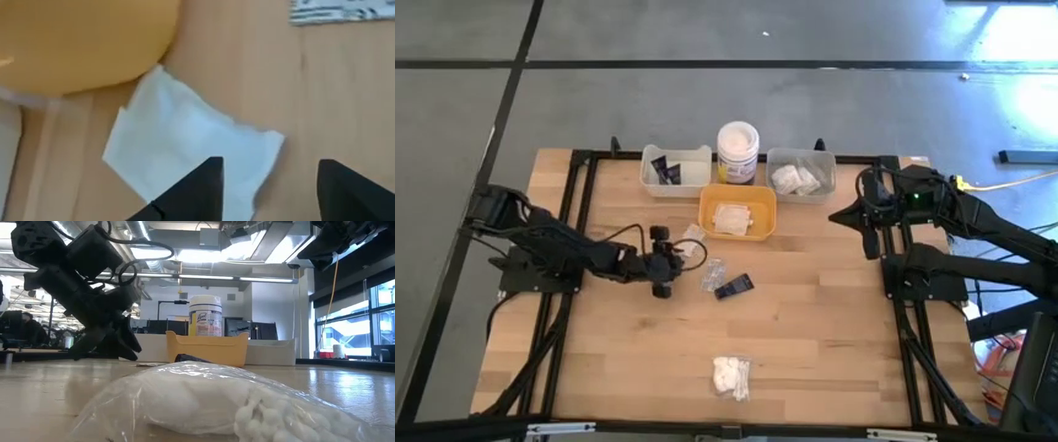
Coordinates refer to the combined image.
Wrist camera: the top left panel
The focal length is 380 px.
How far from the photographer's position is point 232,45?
0.167 metres

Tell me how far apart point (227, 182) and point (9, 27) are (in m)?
0.093

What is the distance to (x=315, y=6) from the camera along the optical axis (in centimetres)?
14.5

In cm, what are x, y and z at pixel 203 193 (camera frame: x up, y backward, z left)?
(-1.8, -8.0, -0.2)

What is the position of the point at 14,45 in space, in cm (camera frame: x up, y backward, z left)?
(2.4, -14.2, 6.5)

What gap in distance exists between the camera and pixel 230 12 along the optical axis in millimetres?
174

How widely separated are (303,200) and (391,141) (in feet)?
0.116

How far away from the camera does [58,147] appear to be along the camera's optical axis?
0.739 ft

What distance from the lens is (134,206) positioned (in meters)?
0.174

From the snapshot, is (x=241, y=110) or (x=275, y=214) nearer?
(x=275, y=214)

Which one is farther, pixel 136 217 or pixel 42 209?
pixel 42 209

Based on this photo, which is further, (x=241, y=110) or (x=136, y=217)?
(x=241, y=110)

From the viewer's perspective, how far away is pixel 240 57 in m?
0.162

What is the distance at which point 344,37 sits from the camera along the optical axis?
13.4 centimetres

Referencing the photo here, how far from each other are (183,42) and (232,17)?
0.096 ft

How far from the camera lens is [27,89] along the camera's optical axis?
0.196 meters

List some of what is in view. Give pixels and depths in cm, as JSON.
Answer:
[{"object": "flat white sachet", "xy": [191, 144], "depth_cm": 16.3}]

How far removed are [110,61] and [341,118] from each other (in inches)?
4.07
